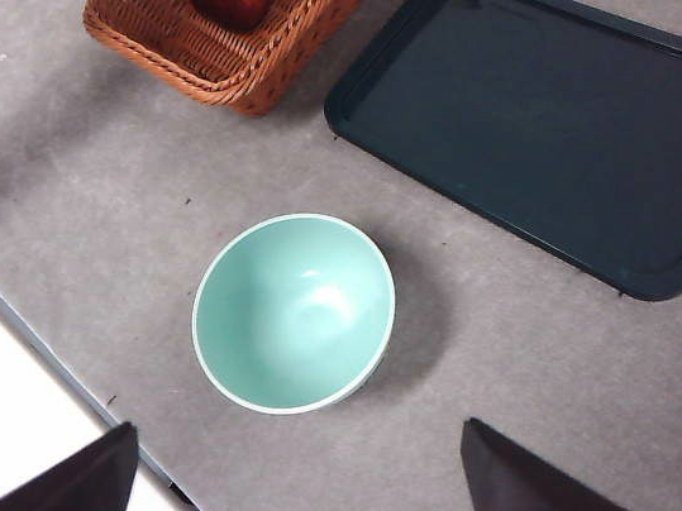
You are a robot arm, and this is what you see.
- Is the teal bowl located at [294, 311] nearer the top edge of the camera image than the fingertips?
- Yes
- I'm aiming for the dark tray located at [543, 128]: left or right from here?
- Right
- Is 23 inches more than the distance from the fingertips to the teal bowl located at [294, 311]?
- Yes
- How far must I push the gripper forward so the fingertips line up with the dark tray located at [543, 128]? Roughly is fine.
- About 28 centimetres
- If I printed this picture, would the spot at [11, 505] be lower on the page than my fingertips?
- Yes
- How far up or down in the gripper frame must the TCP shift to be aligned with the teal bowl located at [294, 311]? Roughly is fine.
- Down 7 centimetres
